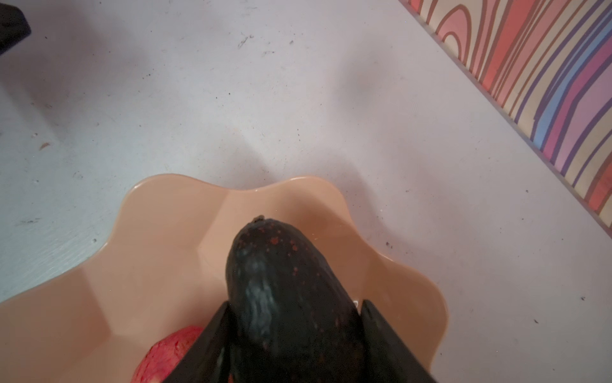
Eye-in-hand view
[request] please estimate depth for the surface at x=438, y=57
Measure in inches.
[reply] The camera is 10.6 in from the surface at x=438, y=57.
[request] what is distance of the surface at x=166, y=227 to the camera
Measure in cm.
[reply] Around 13.3 cm.
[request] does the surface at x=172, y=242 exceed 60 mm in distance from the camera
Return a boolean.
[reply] True
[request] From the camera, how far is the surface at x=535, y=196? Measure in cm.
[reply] 23.9 cm, roughly.
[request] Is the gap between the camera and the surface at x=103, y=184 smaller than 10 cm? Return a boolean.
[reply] False
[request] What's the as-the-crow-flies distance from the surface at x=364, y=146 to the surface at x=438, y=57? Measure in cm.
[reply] Best guess: 16.5 cm.
